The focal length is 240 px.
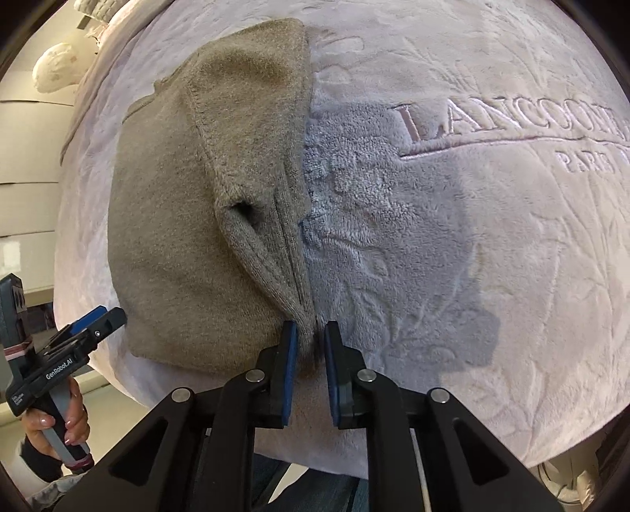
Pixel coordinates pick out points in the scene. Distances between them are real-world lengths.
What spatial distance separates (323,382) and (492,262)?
9.9 cm

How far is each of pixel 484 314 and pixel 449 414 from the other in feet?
0.164

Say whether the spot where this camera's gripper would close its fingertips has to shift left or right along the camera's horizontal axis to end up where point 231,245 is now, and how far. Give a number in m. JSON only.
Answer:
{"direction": "left", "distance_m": 0.037}

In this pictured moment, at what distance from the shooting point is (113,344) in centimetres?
25.7

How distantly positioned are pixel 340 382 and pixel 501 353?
0.075 meters

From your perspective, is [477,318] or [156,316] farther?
[156,316]

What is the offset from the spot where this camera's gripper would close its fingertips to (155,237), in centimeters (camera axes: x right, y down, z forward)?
(-11.1, -5.9, 1.8)

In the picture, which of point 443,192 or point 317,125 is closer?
point 443,192

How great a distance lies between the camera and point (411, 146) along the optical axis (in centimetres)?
9.9

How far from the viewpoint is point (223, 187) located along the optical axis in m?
0.099

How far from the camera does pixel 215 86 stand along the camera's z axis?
0.124 m

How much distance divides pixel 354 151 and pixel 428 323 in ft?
0.293

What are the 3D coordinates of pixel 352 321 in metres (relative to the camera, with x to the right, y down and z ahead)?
(0.019, 0.024, 0.111)

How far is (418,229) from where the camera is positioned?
0.323 feet

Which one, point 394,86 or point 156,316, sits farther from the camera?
point 156,316

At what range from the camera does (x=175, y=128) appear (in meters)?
0.142

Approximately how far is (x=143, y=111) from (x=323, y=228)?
256 millimetres

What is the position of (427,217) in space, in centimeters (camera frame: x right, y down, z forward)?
(5.1, -2.3, 9.7)

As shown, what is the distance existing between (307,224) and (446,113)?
0.094m

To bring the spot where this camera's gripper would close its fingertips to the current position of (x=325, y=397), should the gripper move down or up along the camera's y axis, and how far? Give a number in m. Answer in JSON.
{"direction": "down", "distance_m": 0.030}

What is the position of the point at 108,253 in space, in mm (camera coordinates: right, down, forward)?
(-207, -16, 187)

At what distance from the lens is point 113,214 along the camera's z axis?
18.3 cm

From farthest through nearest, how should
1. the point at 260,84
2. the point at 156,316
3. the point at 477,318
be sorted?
the point at 156,316, the point at 260,84, the point at 477,318

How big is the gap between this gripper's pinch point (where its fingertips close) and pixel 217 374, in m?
0.072

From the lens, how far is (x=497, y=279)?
0.271ft

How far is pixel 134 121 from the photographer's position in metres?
0.185

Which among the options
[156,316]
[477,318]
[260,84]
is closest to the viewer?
[477,318]
